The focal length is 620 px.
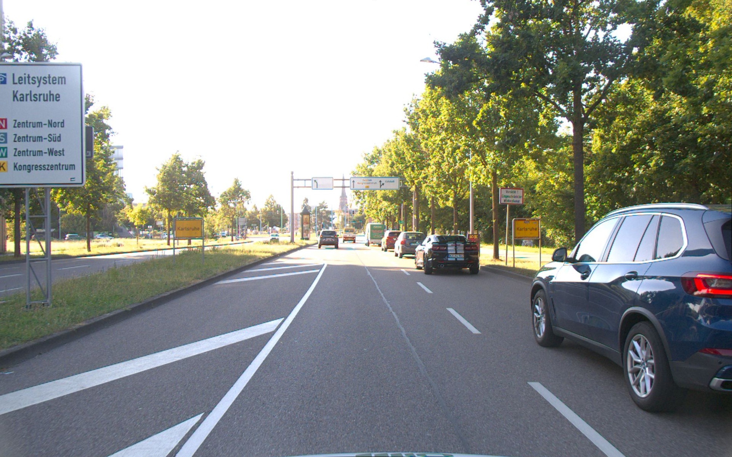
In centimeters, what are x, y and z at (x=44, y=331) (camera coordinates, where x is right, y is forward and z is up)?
(-423, 795, -131)

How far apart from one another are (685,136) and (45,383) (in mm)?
26227

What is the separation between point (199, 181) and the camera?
7560 centimetres

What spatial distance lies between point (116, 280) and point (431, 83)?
10.9m

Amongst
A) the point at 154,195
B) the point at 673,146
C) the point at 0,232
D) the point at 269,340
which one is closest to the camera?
the point at 269,340

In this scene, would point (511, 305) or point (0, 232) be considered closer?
point (511, 305)

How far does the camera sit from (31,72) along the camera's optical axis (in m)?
10.4

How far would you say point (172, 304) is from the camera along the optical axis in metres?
12.5

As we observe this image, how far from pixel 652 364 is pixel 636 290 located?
2.16ft

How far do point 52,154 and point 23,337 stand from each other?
389cm

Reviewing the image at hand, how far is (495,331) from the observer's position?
9373 mm

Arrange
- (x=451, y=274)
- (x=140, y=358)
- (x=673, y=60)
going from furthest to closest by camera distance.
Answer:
(x=451, y=274)
(x=673, y=60)
(x=140, y=358)

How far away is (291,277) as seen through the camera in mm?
19759

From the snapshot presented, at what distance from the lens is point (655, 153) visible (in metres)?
27.3

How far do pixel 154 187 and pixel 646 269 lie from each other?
214ft

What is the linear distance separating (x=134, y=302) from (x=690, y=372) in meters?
9.41

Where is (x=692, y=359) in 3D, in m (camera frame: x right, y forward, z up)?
(2.43, 4.68, -0.98)

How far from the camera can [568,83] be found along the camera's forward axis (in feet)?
55.5

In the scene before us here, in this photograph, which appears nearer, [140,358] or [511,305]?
[140,358]

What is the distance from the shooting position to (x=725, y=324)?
4353 mm

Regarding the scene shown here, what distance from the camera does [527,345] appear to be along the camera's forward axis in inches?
328

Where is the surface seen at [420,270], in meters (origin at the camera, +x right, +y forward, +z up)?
(1.82, 23.12, -1.64)

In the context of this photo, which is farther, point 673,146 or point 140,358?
point 673,146
